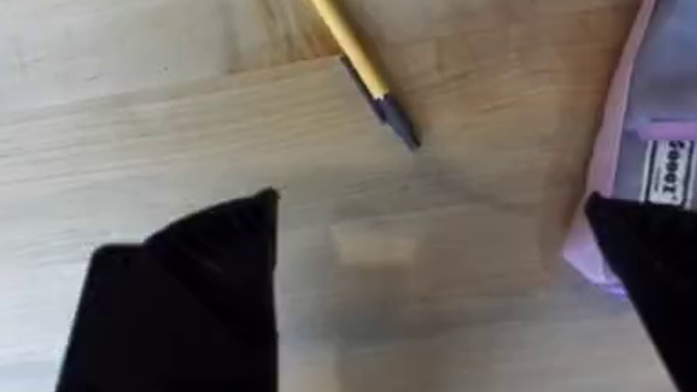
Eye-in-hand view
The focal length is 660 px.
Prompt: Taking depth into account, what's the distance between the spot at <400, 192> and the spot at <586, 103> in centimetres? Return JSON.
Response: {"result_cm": 10.9}

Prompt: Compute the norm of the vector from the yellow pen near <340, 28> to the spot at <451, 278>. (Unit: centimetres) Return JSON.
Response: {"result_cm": 14.8}

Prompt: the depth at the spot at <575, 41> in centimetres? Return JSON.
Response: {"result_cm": 36.9}

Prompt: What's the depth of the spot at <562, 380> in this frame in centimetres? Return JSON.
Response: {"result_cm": 36.2}

